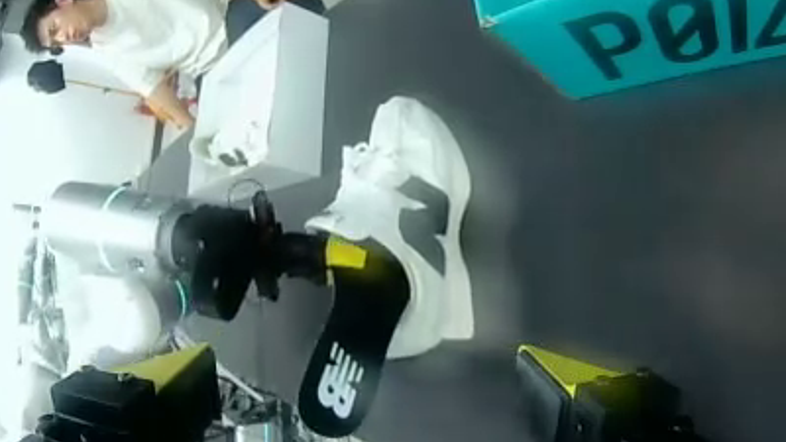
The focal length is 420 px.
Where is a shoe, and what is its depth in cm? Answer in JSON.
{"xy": [405, 193], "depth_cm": 40.9}
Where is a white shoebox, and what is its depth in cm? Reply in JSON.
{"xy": [278, 120], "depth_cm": 59.0}
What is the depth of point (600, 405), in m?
0.063
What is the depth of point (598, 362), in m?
0.309
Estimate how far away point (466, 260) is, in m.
0.430
